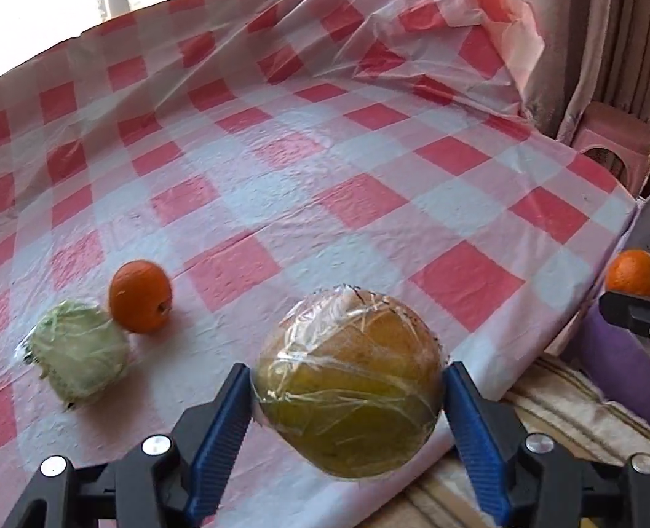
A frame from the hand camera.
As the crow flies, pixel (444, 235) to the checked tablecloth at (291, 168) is 6 inches.
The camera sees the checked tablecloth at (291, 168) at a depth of 13 inches.
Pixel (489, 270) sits 9 inches from the camera.
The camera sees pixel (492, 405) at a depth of 3 inches.
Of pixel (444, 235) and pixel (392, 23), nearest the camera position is pixel (444, 235).
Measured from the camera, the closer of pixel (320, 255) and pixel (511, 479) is pixel (511, 479).
